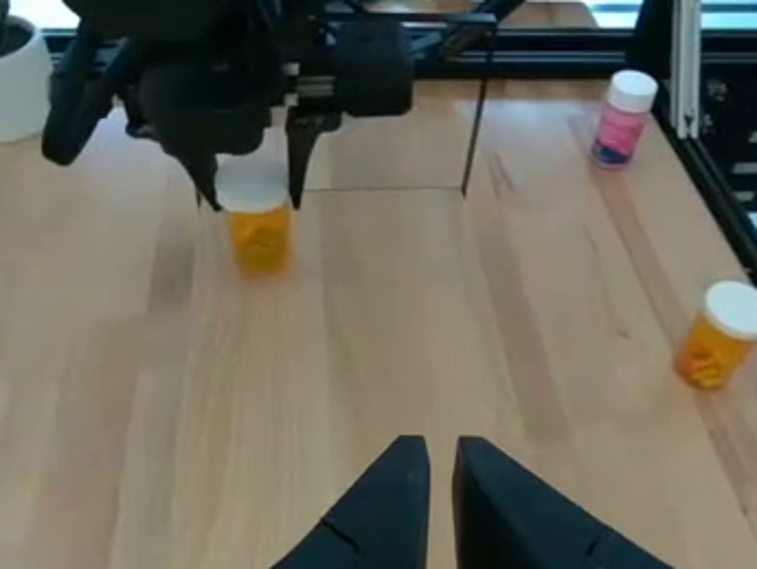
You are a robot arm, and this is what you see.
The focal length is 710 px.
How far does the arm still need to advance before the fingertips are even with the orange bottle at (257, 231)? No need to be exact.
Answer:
The along-axis distance from the fingertips to the orange bottle at (257, 231) works out to 14 in.
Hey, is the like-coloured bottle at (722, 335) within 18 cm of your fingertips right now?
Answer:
no
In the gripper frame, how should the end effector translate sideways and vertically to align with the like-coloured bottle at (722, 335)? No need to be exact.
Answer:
To line the gripper up with the like-coloured bottle at (722, 335) in its own frame, it should move 8 in to the right and 4 in down.
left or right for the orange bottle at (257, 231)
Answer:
The orange bottle at (257, 231) lies to the gripper's left.
